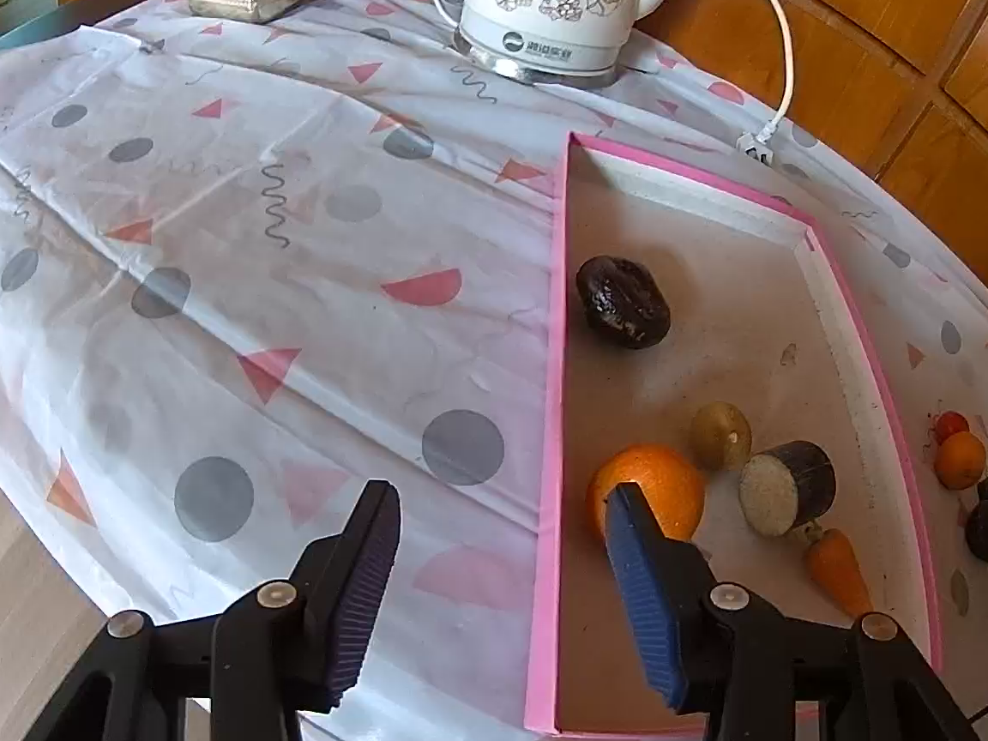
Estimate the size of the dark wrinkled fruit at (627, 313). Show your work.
Physical span ≈ 4.3 cm
Edge pixels: (608, 255), (639, 349)
Span in pixels = √((639 − 608)² + (349 − 255)²) = 99 px
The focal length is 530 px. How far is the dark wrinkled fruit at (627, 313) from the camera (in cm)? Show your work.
Distance from the camera = focal length × physical span / span in pixels = 530 × 4.3 / 99 = 23.0 cm
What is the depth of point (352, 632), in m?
0.08
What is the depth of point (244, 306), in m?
0.21
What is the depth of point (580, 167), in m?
0.30
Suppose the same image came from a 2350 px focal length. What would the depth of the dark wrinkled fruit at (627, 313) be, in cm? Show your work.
Distance from the camera = focal length × physical span / span in pixels = 2350 × 4.3 / 99 = 102.1 cm
